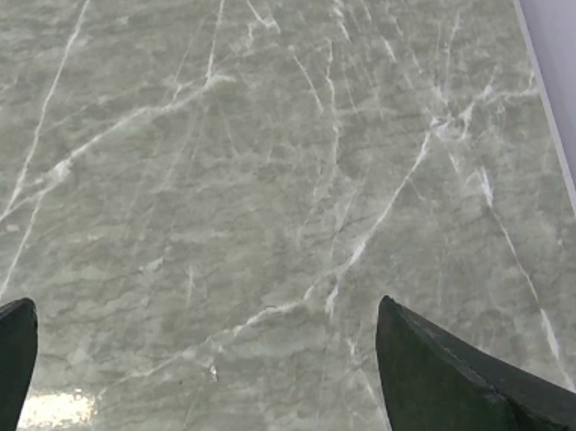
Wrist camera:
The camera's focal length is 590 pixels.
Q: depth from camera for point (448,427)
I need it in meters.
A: 0.102 m
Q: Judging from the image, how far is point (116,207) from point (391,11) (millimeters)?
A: 278 mm
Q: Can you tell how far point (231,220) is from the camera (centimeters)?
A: 41.8 cm
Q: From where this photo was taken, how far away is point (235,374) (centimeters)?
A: 37.4 cm
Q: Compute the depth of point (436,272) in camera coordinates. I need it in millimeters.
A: 415 mm
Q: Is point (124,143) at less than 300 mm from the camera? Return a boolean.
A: false
